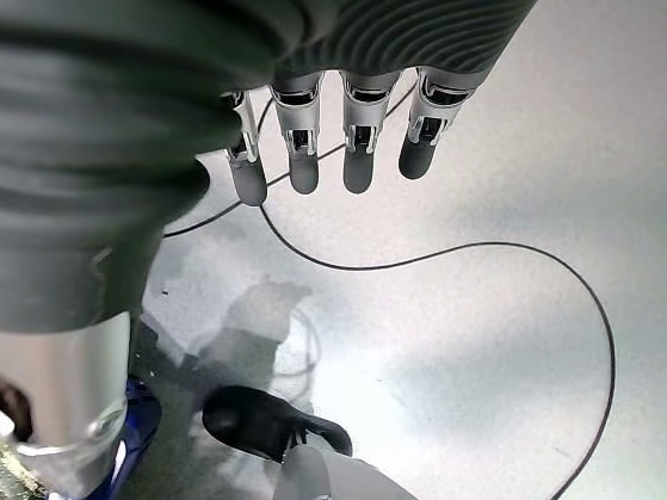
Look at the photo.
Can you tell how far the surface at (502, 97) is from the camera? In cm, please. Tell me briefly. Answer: The distance between the lens and the surface at (502, 97) is 67.1 centimeters.
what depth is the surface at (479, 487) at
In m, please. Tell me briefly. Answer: The distance between the lens and the surface at (479, 487) is 0.521 meters.
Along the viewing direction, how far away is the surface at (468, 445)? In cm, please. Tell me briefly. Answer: The distance between the lens and the surface at (468, 445) is 53.0 centimeters.
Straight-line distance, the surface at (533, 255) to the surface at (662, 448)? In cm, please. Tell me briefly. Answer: From the surface at (533, 255) to the surface at (662, 448) it is 34.7 centimeters.
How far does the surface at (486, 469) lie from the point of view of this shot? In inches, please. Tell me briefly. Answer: Along the camera's viewing axis, the surface at (486, 469) is 20.7 inches out.
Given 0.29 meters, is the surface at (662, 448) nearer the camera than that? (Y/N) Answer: N.
